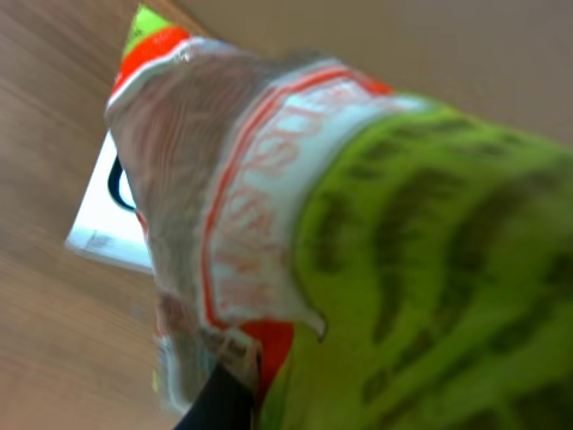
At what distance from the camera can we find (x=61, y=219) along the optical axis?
0.796 ft

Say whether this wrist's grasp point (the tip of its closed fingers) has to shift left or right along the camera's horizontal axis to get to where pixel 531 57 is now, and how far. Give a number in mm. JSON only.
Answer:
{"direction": "right", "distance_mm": 202}

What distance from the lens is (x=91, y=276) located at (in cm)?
24.8

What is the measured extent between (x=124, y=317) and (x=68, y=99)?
0.505ft

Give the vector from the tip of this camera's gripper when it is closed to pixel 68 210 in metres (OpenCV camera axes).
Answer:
(-0.138, -0.037, 0.151)

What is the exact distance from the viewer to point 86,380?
0.782ft

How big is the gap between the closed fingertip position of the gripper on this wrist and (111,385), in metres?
0.20

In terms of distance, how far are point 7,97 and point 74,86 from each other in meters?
0.04

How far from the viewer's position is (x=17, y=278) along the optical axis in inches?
8.83

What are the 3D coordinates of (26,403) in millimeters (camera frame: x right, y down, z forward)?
(-154, 112, 218)

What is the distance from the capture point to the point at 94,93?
0.27m

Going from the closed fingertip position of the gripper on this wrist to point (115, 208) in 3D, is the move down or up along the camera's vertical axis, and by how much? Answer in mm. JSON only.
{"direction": "up", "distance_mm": 38}

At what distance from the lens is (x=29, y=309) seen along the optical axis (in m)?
0.23

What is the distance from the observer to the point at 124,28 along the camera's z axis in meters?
0.28

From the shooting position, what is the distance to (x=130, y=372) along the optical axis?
0.26 metres

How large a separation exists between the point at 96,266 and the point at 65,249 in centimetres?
2.3

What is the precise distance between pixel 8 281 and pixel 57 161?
0.08 meters

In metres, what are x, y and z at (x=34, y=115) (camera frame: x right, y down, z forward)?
(-0.166, -0.065, 0.241)

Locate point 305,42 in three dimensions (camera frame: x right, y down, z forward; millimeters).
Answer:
(13, -129, 291)

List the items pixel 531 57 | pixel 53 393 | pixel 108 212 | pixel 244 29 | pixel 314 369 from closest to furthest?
pixel 314 369 → pixel 108 212 → pixel 53 393 → pixel 244 29 → pixel 531 57

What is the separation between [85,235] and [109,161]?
0.140 feet

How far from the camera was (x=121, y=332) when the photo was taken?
10.02 inches

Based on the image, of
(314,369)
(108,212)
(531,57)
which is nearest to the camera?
(314,369)

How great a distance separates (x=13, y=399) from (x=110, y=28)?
257 millimetres

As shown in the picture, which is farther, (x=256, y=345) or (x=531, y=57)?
(x=531, y=57)

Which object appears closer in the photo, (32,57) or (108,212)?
(108,212)

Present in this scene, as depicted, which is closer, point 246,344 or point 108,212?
point 246,344
